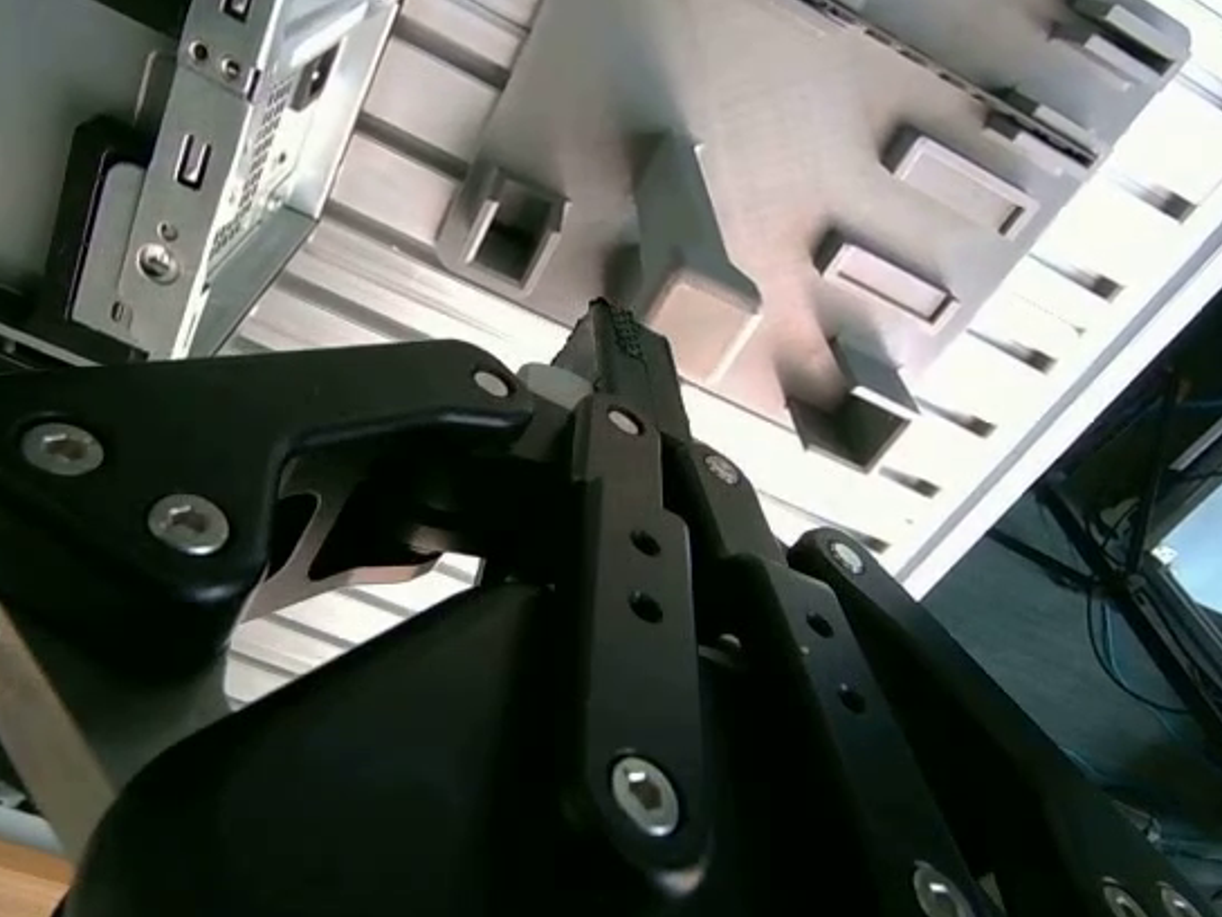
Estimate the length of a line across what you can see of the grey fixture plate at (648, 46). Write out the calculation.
True size ≈ 21.6 cm
Opposite edges: (544, 5), (1041, 230)
Size in the image = √((1041 - 544)² + (230 - 5)²) = 546 px
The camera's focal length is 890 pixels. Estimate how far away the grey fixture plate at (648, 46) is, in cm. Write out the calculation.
Distance from the camera = focal length × true size / size in the image = 890 × 21.6 / 546 = 35.2 cm
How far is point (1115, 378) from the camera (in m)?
0.399
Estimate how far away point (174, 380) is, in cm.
9.2
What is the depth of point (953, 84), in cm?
32.7
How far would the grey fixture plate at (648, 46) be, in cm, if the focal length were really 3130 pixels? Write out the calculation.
Distance from the camera = focal length × true size / size in the image = 3130 × 21.6 / 546 = 123.8 cm
